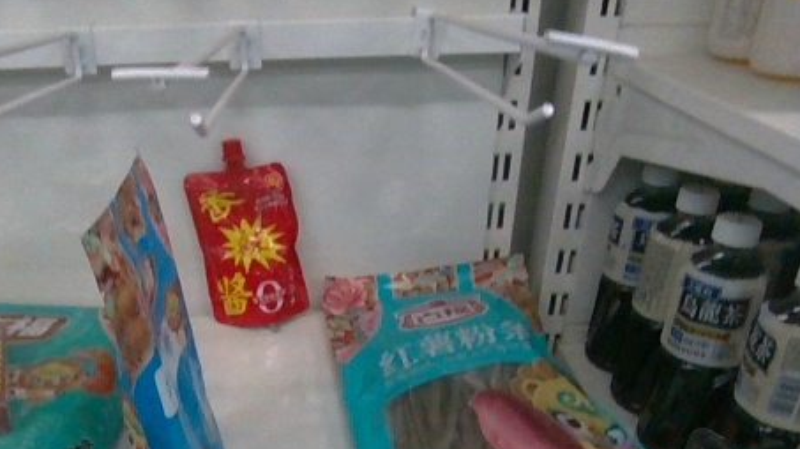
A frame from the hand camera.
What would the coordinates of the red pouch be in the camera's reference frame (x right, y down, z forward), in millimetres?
[-70, -94, 661]

